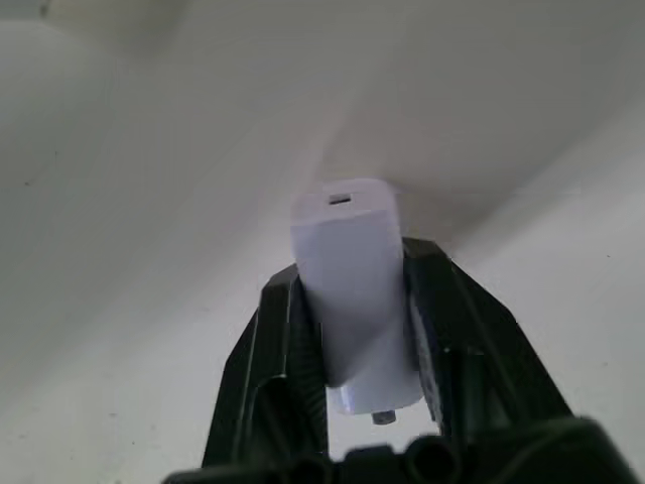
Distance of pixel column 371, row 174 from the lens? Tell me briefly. Along the camera's viewing axis, pixel column 371, row 174 is 10.9 centimeters out.
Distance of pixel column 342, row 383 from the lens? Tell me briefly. Along the camera's viewing axis, pixel column 342, row 383 is 8.4 centimeters out.
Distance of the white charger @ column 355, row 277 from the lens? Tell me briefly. Along the camera's viewing axis, the white charger @ column 355, row 277 is 7.8 centimeters out.
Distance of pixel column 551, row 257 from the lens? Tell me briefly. Along the camera's viewing axis, pixel column 551, row 257 is 11.2 centimeters out.
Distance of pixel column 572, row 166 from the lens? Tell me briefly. Along the camera's viewing axis, pixel column 572, row 166 is 10.3 centimeters out.
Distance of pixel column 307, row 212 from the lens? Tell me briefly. Along the camera's viewing axis, pixel column 307, row 212 is 7.9 centimeters out.
